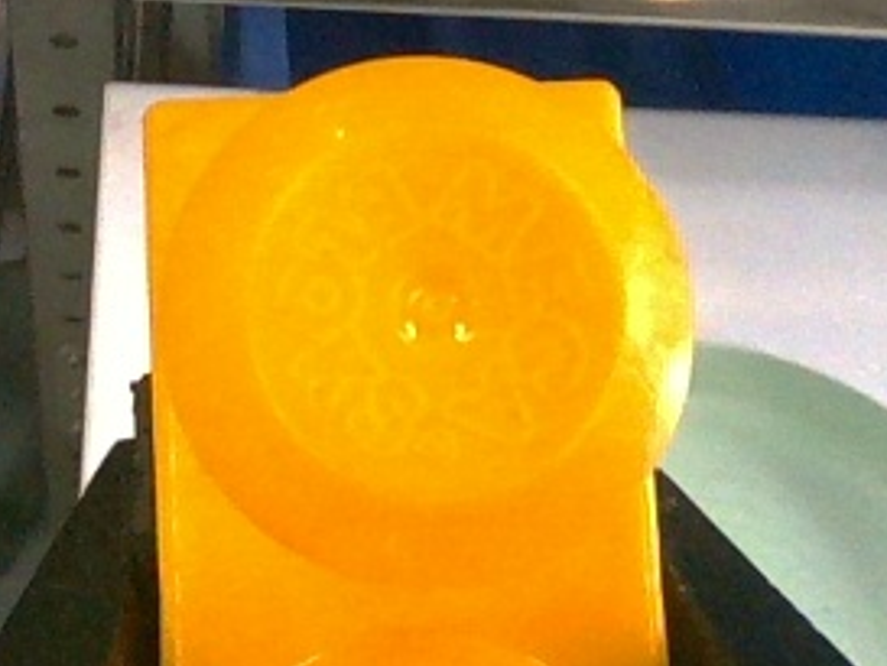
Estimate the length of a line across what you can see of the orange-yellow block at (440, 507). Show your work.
True span ≈ 2.9 cm
Edges: (159, 515), (650, 502)
Span in pixels = √((650 − 159)² + (515 − 502)²) = 491 px
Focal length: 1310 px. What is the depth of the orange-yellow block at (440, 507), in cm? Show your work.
Distance from the camera = focal length × true span / span in pixels = 1310 × 2.9 / 491 = 7.7 cm
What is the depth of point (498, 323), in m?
0.072
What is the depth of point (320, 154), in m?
0.076
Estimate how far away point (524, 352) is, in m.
0.073
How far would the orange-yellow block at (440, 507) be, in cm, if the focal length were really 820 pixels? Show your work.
Distance from the camera = focal length × true span / span in pixels = 820 × 2.9 / 491 = 4.8 cm
